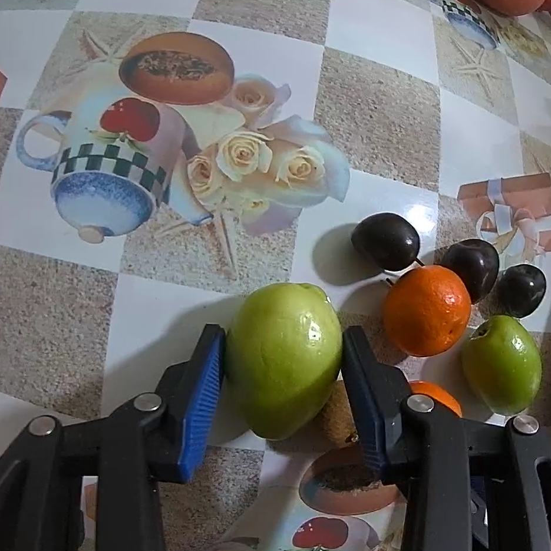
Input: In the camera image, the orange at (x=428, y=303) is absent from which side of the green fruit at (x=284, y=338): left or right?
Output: Left.
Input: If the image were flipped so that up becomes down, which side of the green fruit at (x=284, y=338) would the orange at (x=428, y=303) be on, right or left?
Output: Right.
